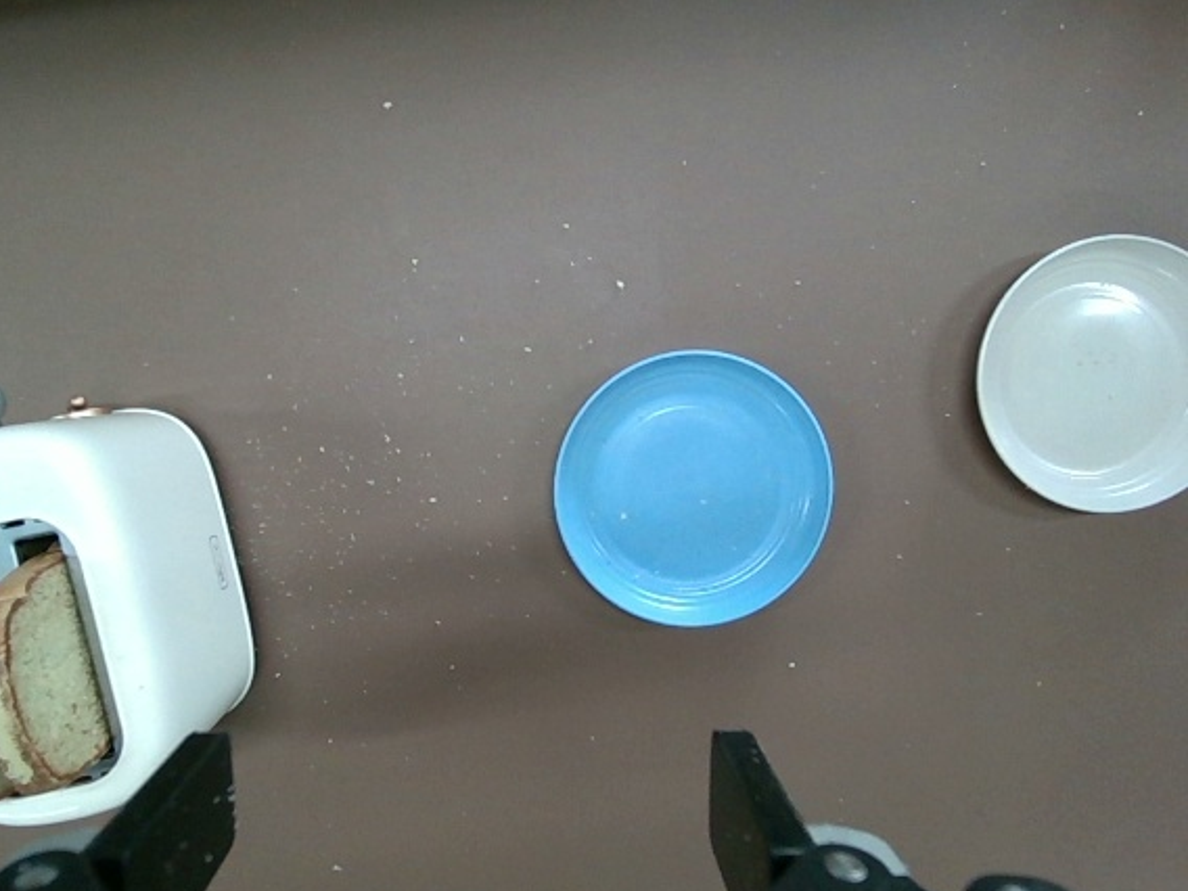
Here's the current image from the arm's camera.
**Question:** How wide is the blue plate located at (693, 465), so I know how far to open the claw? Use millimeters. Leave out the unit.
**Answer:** 196

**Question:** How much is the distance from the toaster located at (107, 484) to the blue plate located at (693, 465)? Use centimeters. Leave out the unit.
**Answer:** 38

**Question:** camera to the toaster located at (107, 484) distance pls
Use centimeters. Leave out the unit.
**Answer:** 45

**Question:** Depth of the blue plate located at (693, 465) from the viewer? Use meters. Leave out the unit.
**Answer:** 0.59

